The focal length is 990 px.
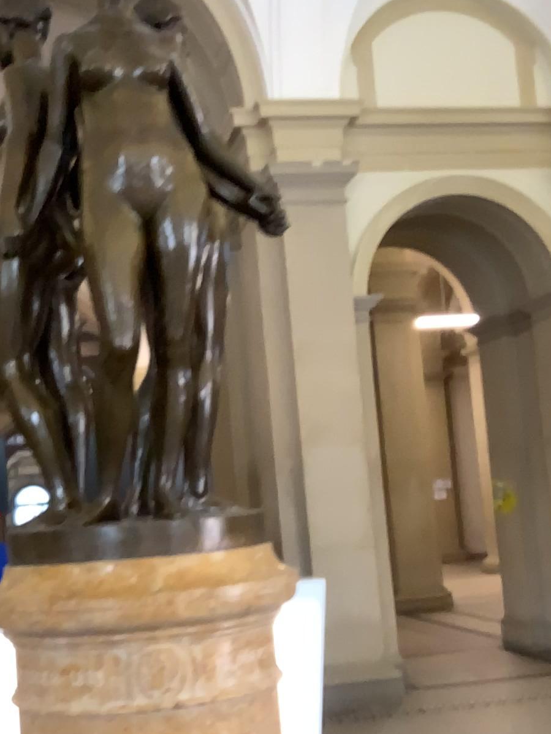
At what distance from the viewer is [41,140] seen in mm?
1686

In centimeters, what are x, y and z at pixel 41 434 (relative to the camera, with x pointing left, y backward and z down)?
(40, -169, 12)

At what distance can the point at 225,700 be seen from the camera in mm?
1486

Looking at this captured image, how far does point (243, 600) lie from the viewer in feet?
4.94

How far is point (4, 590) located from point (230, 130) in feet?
2.85

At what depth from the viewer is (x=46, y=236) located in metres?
1.70

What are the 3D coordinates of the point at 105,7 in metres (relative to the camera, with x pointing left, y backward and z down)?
(0.28, -1.66, -0.59)

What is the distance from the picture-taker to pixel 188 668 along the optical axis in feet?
4.80

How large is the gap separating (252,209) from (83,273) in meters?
0.35

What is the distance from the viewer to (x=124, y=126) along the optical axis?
5.16 ft

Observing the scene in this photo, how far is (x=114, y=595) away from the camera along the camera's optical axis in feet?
4.76

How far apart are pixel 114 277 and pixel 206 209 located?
22cm

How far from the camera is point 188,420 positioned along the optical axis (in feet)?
5.50

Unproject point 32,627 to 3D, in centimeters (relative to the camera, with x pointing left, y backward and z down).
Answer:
(37, -147, 40)

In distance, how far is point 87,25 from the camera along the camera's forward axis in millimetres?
1694
